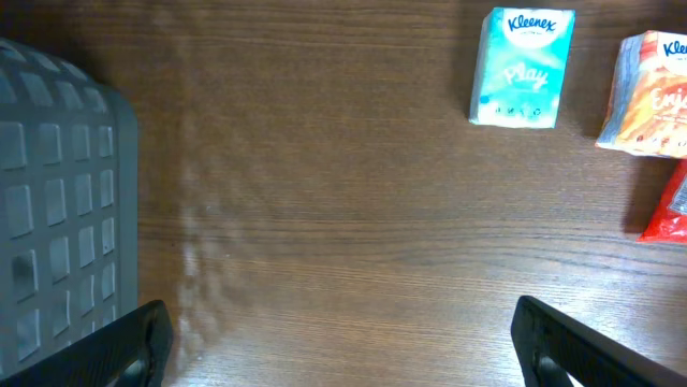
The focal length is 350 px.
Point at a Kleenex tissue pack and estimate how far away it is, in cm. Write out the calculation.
Pixel: (526, 38)
Edge pixels: (478, 60), (564, 73)
Size in pixels = √((564 − 478)² + (73 − 60)²) = 87 px
Actual size ≈ 5.5 cm
Distance = focal length × actual size / size in pixels = 350 × 5.5 / 87 = 22.1 cm
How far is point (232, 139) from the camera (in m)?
0.29
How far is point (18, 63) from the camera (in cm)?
19.1
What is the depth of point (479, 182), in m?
0.27
